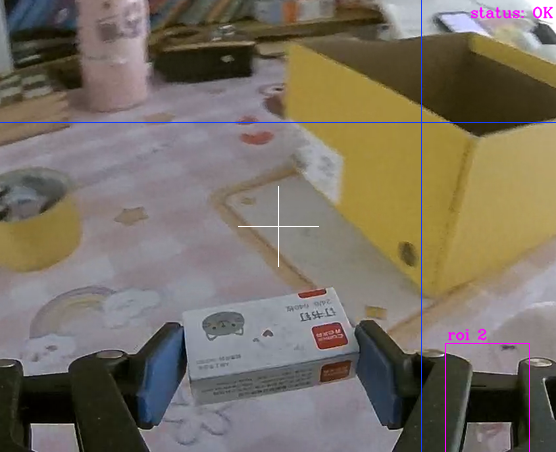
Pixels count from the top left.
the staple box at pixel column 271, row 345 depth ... 0.139 m
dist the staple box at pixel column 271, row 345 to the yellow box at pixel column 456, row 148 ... 0.182 m
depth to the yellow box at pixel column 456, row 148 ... 0.267 m
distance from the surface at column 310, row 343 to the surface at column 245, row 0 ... 0.828 m
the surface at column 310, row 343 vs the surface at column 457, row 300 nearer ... the surface at column 310, row 343
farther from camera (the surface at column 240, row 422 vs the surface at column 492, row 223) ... the surface at column 492, row 223
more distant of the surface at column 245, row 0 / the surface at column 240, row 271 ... the surface at column 245, row 0
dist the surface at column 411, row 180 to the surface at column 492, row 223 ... 0.064 m
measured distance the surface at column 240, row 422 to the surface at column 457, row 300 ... 0.171 m
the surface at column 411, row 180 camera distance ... 0.311 m
